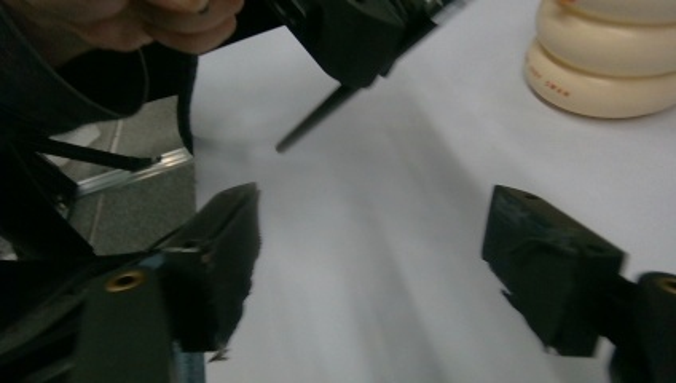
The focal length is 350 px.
depth to point (493, 136) (inches): 9.7
point (255, 55) range from camera (inches): 15.1
depth at point (617, 355) (inches): 2.5
point (447, 47) z-depth (inches): 12.7
